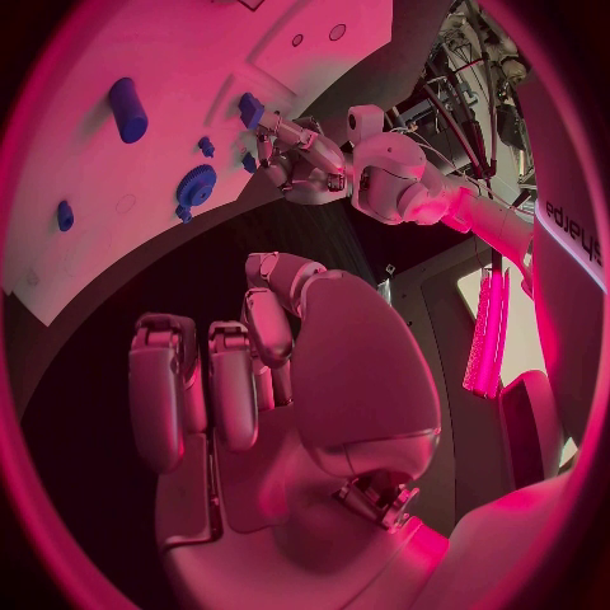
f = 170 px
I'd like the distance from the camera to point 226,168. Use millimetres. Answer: 223 millimetres
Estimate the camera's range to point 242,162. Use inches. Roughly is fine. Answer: 9 inches
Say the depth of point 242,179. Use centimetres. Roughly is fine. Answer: 30 centimetres
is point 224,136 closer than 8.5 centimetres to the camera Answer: no
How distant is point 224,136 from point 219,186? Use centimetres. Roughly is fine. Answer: 10 centimetres
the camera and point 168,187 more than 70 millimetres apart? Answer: yes
